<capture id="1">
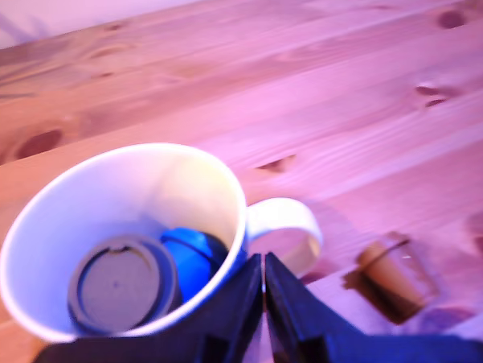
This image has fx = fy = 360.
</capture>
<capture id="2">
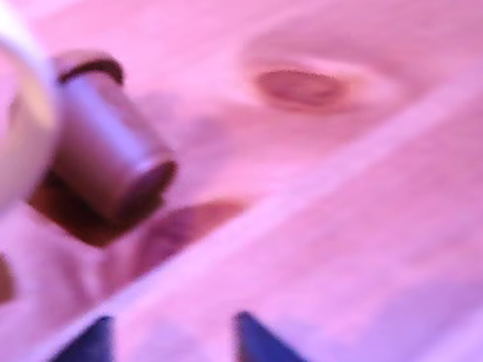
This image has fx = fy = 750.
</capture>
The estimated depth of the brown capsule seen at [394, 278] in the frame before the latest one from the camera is 6.5 inches.
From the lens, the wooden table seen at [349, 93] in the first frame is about 11.8 inches away.
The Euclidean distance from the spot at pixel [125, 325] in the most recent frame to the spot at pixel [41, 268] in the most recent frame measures 0.9 inches.
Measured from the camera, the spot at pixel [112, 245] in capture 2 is 6.2 inches away.
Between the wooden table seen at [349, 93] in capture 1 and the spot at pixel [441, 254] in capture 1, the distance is 6.2 inches.
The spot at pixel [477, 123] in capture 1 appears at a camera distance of 10.2 inches.
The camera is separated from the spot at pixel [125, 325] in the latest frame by 5.7 inches.
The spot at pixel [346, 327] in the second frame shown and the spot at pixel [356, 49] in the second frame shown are 3.5 inches apart.
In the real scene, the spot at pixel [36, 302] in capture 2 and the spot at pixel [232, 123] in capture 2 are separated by 2.6 inches, point to point.
